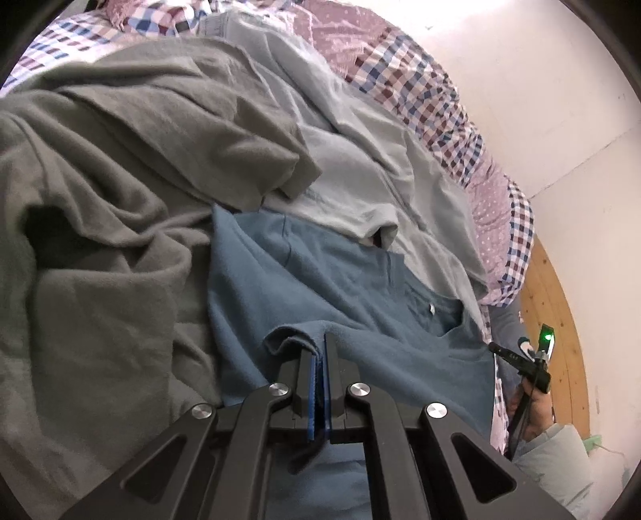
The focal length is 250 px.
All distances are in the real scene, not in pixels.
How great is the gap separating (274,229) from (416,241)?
289 millimetres

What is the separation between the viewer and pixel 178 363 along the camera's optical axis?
9.7 cm

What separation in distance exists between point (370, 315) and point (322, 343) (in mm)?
124

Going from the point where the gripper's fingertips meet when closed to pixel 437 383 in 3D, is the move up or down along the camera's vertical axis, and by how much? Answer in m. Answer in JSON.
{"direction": "down", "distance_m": 0.097}

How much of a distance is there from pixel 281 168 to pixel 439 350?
11.76 inches

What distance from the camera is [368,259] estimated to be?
0.27 metres

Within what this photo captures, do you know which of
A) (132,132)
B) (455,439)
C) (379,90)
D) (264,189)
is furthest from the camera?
(379,90)

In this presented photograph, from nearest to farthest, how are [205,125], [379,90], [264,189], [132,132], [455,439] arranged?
[455,439], [132,132], [205,125], [264,189], [379,90]

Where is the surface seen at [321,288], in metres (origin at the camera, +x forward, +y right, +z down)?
(0.195, 0.005, 0.009)

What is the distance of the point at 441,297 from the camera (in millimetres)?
356

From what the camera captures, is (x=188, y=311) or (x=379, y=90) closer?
(x=188, y=311)

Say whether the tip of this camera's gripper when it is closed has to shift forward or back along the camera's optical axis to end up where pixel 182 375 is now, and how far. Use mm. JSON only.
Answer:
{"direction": "back", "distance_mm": 35}

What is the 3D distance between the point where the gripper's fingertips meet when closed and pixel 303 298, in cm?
4.5

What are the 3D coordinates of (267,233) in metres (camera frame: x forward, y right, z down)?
(0.177, -0.035, -0.033)

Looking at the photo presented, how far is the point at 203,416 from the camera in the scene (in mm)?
62

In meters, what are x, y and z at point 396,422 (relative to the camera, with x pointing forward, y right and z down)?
(0.062, 0.024, 0.043)

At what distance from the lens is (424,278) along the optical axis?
37.4 centimetres

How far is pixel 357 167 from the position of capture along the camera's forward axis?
0.30m

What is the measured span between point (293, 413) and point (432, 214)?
573 mm

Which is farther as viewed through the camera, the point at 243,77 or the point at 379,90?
the point at 379,90

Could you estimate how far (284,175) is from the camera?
18.7cm

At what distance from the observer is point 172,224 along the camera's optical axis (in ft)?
0.36

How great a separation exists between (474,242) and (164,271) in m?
0.67

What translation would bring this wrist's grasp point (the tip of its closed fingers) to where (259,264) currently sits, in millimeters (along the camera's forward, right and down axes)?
(21, -35, -43)

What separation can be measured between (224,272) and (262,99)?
7.98 inches

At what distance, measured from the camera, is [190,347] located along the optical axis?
0.340 ft

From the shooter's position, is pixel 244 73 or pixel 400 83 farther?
pixel 400 83
